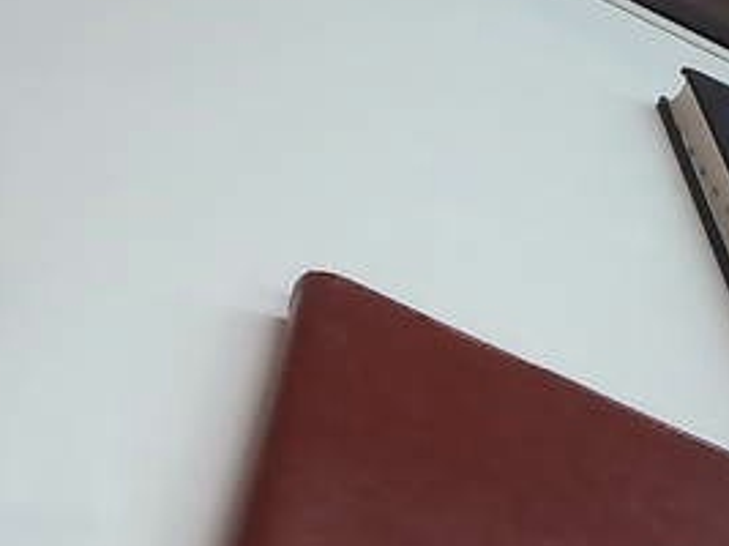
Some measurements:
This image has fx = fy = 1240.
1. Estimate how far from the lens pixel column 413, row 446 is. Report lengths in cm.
30.3
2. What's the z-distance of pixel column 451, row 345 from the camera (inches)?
13.6
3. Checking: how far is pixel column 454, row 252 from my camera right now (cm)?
42.8
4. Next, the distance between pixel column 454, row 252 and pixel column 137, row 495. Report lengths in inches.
7.0
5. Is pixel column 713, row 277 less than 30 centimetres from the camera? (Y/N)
N
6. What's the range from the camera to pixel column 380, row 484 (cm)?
28.7
